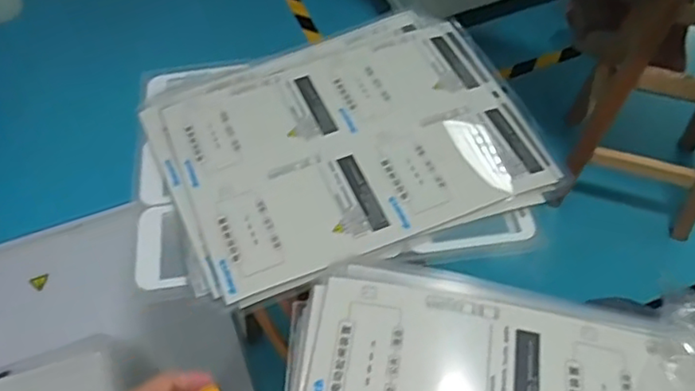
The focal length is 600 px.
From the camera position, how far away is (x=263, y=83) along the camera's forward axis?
0.741 metres

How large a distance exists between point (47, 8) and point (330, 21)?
931 millimetres

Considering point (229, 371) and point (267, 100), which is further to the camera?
point (229, 371)

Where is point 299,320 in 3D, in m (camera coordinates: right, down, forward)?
(-0.041, 0.107, 0.514)

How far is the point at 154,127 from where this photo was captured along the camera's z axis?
0.712 metres

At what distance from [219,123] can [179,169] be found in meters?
0.073

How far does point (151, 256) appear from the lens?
0.620m

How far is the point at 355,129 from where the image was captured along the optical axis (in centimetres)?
69.2

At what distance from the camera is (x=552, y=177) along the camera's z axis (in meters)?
0.669

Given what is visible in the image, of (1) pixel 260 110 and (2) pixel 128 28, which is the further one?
(2) pixel 128 28

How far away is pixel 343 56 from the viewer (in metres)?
0.757

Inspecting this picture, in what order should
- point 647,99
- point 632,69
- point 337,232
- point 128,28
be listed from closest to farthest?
1. point 337,232
2. point 632,69
3. point 647,99
4. point 128,28

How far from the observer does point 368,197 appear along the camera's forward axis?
2.093 ft

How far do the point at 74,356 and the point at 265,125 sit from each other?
50.1cm

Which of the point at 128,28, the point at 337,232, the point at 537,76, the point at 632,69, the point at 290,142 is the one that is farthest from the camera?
the point at 128,28

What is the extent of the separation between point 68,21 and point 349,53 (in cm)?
160.0

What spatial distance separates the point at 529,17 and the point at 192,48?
103.6 cm

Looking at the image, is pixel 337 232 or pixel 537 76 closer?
pixel 337 232

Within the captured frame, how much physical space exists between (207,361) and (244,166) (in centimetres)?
65.1

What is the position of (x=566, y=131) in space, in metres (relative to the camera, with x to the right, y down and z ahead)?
(0.588, -0.171, 1.636)

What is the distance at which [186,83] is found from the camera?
2.478 ft

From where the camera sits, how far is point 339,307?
0.510 metres

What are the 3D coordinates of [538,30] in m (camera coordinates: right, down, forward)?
(0.519, -0.448, 1.661)
